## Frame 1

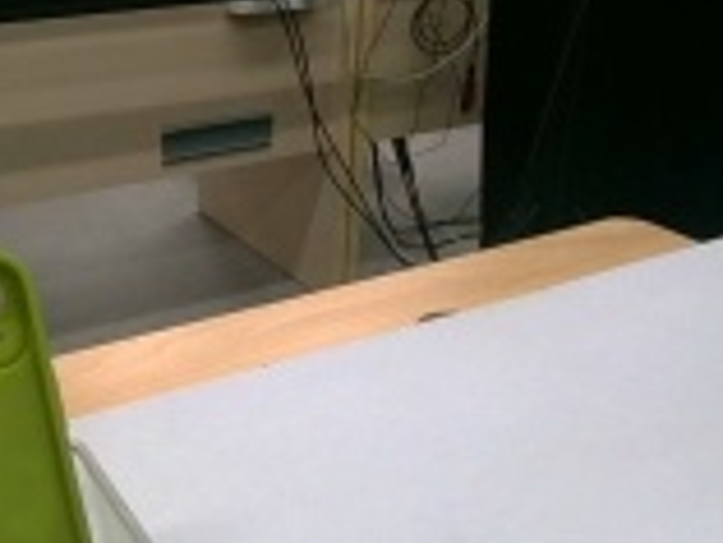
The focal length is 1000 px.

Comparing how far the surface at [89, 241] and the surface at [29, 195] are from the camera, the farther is the surface at [89, 241].
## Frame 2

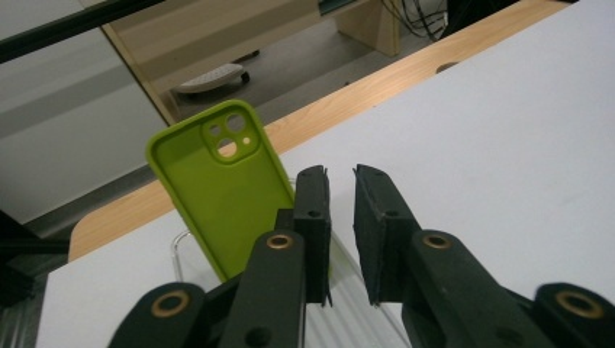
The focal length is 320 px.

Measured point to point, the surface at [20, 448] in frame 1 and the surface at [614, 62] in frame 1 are 4.6 ft apart.
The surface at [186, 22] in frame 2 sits 3.8 ft from the camera.
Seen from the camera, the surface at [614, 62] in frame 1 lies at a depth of 5.2 ft.
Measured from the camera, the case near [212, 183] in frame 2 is 0.7 ft away.
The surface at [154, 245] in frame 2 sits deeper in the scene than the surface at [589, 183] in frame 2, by 0.2 ft.
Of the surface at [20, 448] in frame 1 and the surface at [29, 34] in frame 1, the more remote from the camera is the surface at [29, 34] in frame 1.
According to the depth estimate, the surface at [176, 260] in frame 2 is 1.0 ft from the camera.
